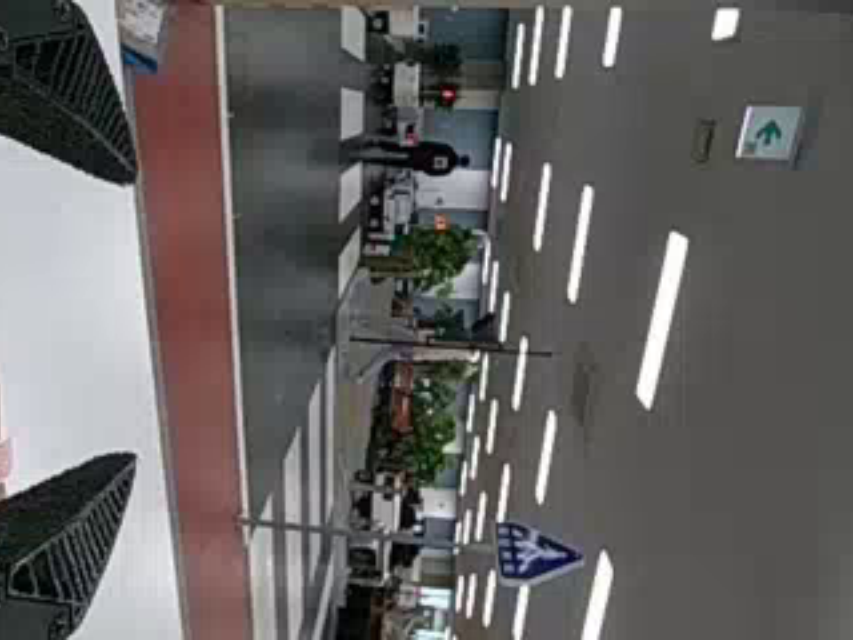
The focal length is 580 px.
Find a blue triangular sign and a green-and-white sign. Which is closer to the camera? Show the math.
Blue triangular sign: pixel (534, 553), depth ≈ 319.9 cm
Green-and-white sign: pixel (769, 132), depth ≈ 255.2 cm
Comparison: 255.2 < 319.9
Closer: green-and-white sign
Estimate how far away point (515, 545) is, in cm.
325.9
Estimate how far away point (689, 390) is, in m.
3.557
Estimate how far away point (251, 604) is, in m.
4.008
